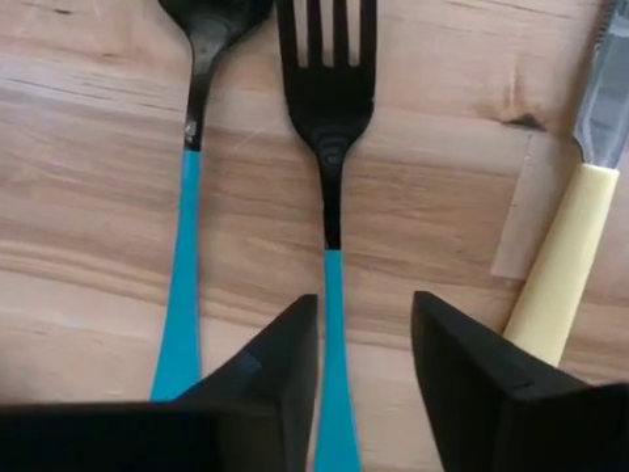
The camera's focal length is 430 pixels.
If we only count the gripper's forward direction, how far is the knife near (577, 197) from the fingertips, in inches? 0.8 in.
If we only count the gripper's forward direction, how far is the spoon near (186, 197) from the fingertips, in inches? 1.1 in.
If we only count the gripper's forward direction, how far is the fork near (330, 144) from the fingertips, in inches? 1.1 in.
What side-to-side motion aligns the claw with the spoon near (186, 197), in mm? 52 mm to the left.
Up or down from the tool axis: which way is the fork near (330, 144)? Up.
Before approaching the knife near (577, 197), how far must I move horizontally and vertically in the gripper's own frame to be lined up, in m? 0.060 m to the right; 0.025 m up.
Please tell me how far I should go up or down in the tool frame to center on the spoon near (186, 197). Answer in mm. 23 mm up.
